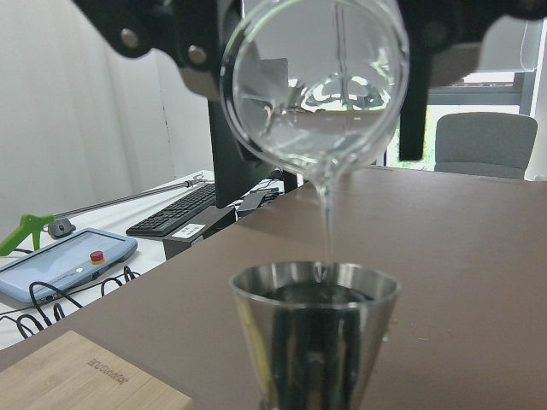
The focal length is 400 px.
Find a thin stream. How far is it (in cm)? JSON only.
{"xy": [325, 225], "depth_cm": 85.7}
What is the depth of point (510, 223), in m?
0.821
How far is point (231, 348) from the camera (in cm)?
52.6
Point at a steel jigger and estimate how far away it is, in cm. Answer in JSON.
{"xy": [315, 342], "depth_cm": 9.5}
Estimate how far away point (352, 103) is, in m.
0.113
